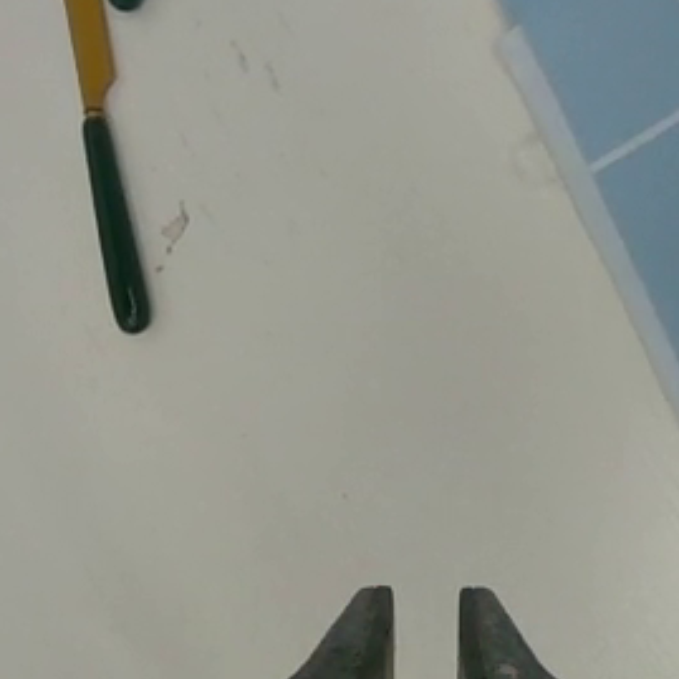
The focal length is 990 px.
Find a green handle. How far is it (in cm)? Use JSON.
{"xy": [127, 281], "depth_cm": 37.4}
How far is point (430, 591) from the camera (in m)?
0.340
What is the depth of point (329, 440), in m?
0.350
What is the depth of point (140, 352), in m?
0.384
